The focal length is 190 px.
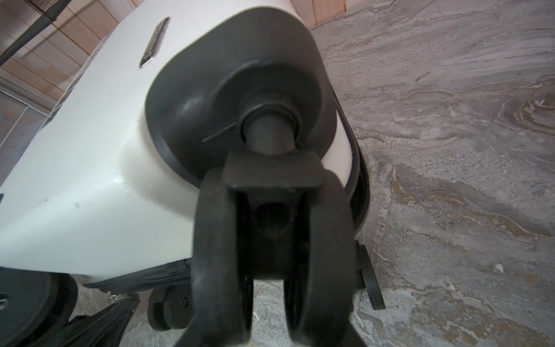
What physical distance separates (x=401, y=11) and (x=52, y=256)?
0.559 m

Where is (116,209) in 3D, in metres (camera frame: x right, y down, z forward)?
(-0.075, 0.019, 0.099)

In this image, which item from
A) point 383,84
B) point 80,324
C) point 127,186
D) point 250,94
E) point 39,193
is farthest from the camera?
point 383,84

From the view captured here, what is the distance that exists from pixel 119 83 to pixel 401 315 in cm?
31.9

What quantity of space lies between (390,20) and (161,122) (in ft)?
1.491

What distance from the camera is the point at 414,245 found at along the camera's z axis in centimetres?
22.0

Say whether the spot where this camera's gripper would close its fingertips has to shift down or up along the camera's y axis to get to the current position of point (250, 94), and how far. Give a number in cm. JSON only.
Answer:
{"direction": "up", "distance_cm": 7.5}

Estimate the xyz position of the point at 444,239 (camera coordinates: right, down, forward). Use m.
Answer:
(0.198, 0.072, 0.212)

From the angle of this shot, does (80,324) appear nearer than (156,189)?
No

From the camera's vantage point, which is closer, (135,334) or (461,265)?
(461,265)

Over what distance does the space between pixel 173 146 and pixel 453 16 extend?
0.460 m

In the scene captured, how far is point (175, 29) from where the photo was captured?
12.3 centimetres

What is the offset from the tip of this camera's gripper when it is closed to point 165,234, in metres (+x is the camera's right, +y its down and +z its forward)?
(-0.059, -0.014, 0.024)

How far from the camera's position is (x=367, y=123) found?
297 mm

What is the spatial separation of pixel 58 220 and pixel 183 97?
0.334ft

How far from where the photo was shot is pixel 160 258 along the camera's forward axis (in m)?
0.146

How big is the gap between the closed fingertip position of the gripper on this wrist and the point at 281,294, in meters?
0.150

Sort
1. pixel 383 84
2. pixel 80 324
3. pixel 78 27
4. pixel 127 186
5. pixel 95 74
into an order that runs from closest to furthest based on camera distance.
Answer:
pixel 127 186 → pixel 95 74 → pixel 80 324 → pixel 383 84 → pixel 78 27

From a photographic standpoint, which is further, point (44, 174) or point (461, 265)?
point (461, 265)

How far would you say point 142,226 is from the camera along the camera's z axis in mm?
111

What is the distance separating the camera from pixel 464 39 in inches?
11.23

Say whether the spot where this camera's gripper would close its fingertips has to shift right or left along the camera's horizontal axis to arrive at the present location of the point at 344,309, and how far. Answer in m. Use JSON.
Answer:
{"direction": "right", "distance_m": 0.021}

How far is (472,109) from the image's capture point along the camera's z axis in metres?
0.247

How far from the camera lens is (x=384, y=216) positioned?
243 millimetres

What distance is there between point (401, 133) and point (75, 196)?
34.2 centimetres

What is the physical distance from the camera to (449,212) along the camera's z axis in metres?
0.219

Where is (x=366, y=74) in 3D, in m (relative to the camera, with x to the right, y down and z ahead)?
(0.177, -0.154, 0.331)
